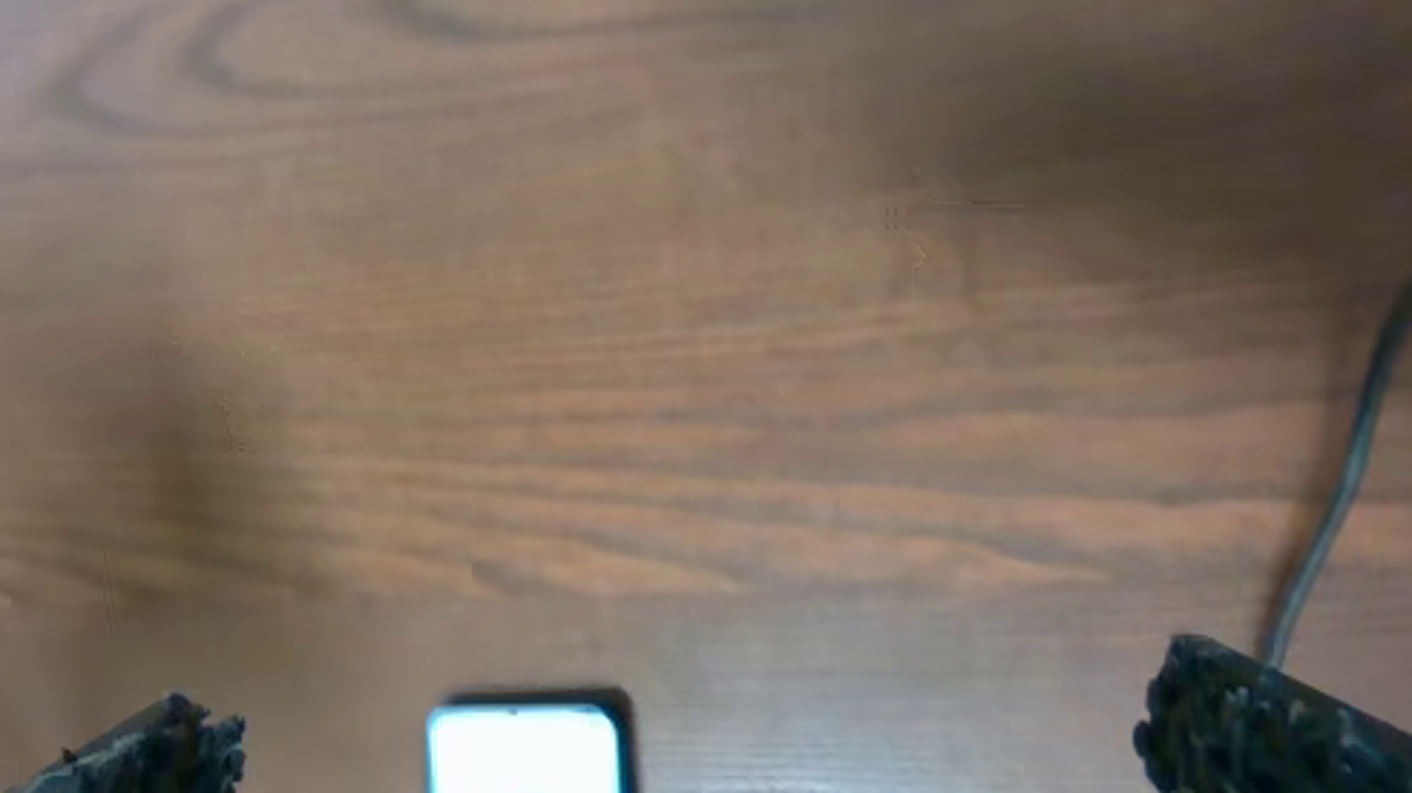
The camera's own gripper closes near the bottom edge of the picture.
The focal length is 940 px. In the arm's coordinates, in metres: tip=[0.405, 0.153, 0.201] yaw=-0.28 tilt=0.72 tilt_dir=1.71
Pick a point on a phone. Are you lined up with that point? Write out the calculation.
Phone: pixel (530, 777)
Going straight down, the gripper lands at: (876, 667)
Error right in the image ≈ -0.115 m
Error up in the image ≈ -0.038 m
Image right, in the arm's axes = (cos(yaw), sin(yaw)) = (cos(-0.28), sin(-0.28)) = (0.961, -0.276)
Image up, in the arm's axes = (-sin(yaw), cos(yaw)) = (0.276, 0.961)
Move = error right * image right + error up * image up = -0.115 * (0.961, -0.276) + (-0.038) * (0.276, 0.961) = (-0.121, -0.005) m
Goal = tip + move = (0.405, 0.153) + (-0.121, -0.005) = (0.284, 0.148) m
Distance to move = sqrt((-0.121)^2 + (-0.005)^2) = 0.121 m
Lined up (within 0.02 m)? 0.121 >= 0.02, so no
